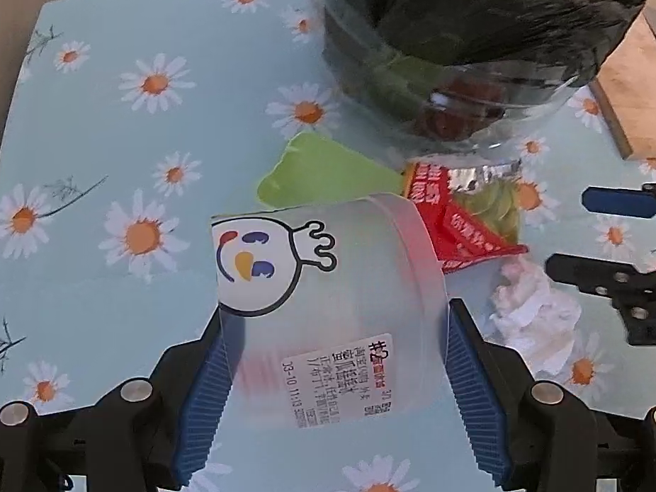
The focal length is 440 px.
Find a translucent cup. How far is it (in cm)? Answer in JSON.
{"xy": [333, 304], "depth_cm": 10.9}
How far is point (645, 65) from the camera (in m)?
0.448
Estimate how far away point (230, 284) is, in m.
0.106
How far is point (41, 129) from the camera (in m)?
0.305
